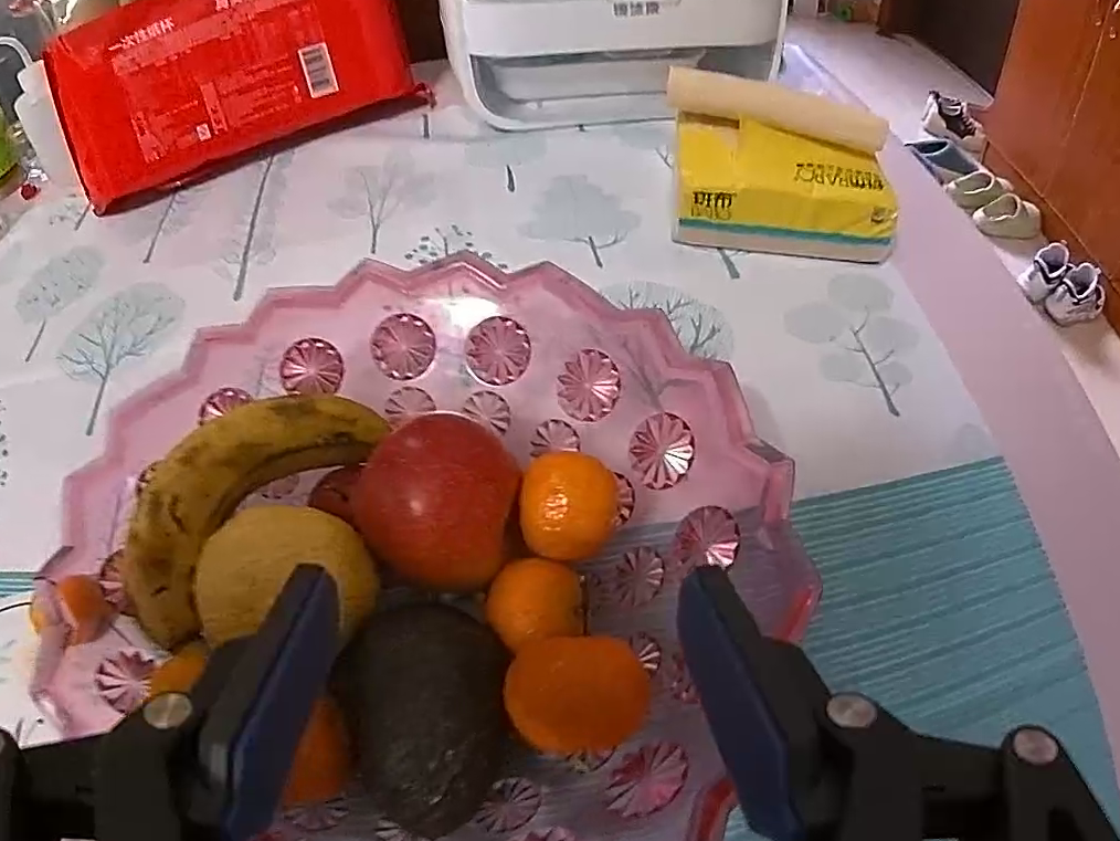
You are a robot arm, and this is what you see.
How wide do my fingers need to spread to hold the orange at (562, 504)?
3.4 centimeters
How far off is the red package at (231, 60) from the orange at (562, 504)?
42.6 centimeters
